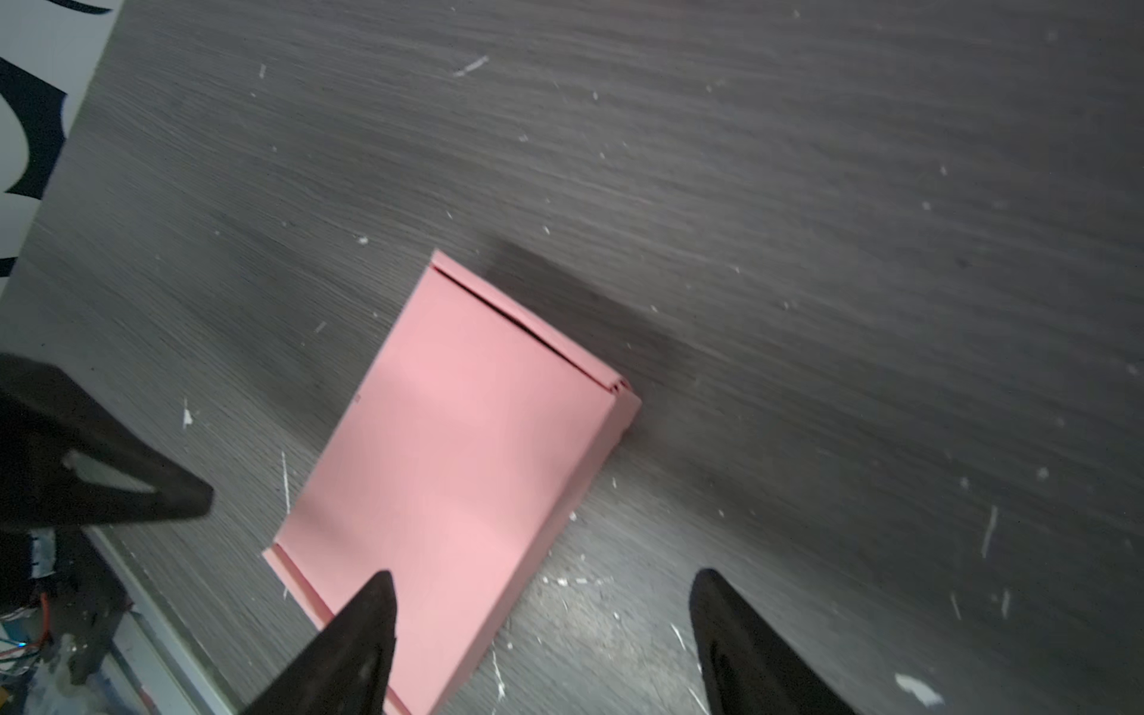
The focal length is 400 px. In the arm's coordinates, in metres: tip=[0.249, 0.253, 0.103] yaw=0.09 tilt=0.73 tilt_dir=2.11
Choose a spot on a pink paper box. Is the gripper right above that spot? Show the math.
Pink paper box: pixel (486, 418)
Going straight down, the gripper lands at: (617, 518)
Gap right in the picture ≈ -0.042 m
Gap up in the picture ≈ 0.041 m
Picture right, in the arm's axes = (cos(yaw), sin(yaw)) = (cos(0.09), sin(0.09)) = (0.996, 0.090)
Picture up, in the arm's axes = (-sin(yaw), cos(yaw)) = (-0.090, 0.996)
Move = gap right · picture right + gap up · picture up = -0.042 · (0.996, 0.090) + 0.041 · (-0.090, 0.996) = (-0.046, 0.037) m
Target = tip + move = (0.249, 0.253) + (-0.046, 0.037) = (0.203, 0.290) m
Length of the move = √((-0.046)² + 0.037²) = 0.059 m
Lined up (within 0.02 m)? 0.059 ≥ 0.02, so no
